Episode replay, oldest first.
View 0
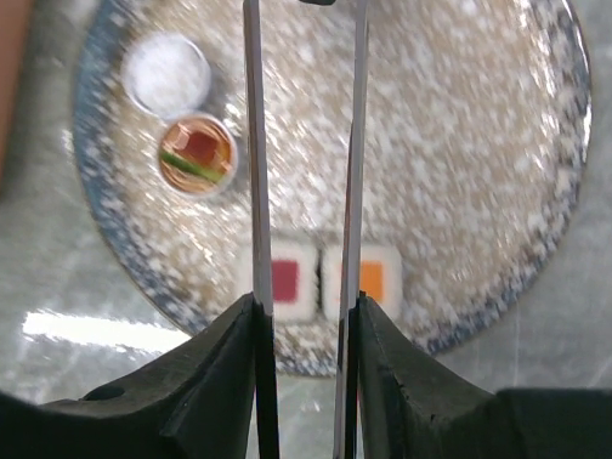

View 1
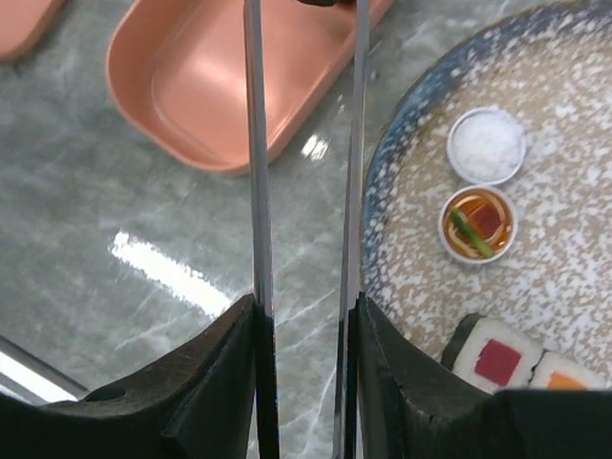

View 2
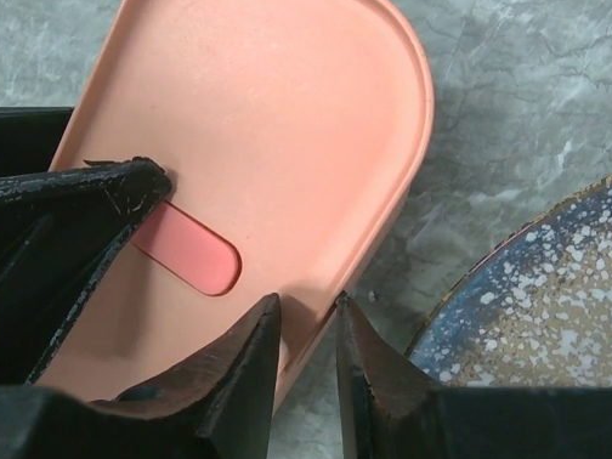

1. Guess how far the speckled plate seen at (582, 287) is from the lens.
around 16.0cm
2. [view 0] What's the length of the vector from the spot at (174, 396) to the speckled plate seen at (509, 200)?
around 22.9cm
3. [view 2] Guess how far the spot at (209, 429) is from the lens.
around 6.7cm
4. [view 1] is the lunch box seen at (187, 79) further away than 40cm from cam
no
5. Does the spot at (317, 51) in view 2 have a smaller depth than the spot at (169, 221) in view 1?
yes
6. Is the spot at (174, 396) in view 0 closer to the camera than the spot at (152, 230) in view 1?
yes
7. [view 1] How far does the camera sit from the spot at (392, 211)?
around 27.5cm
